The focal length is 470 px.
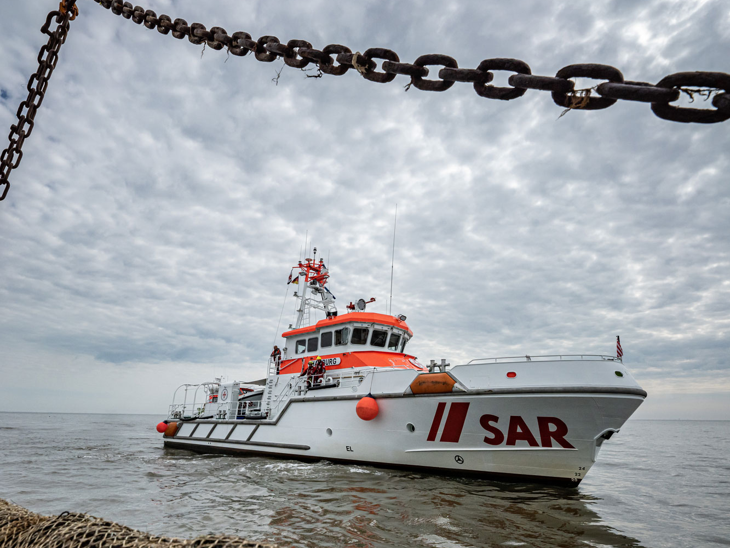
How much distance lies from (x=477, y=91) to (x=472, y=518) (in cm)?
662

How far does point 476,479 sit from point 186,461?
9.64 metres

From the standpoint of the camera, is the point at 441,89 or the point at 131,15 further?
the point at 131,15

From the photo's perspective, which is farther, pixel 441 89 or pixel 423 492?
pixel 423 492

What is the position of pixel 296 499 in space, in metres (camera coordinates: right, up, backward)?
(-1.28, -4.13, -7.83)

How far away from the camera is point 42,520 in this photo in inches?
54.8

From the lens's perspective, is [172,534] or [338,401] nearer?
[172,534]

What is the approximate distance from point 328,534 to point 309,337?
32.2ft

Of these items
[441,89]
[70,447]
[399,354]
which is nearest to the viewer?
[441,89]

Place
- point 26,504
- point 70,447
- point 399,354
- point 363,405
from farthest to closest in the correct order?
point 70,447
point 399,354
point 363,405
point 26,504

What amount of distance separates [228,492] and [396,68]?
9072 mm

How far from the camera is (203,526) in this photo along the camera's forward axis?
5892 mm

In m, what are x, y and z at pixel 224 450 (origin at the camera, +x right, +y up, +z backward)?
(-5.10, -6.42, -15.51)

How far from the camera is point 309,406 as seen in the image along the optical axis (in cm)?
1266

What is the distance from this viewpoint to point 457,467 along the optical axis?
10.2 meters

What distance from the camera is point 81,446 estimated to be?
19.5m

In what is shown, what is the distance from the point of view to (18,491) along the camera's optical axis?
830 centimetres

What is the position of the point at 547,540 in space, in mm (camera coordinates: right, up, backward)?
(2280, -3439, -5732)

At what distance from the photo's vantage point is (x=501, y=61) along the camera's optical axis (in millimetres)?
1663

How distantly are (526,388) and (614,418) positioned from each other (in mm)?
1682

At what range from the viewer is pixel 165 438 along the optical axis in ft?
59.5

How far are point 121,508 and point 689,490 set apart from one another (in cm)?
1228

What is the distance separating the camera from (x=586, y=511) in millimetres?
7756
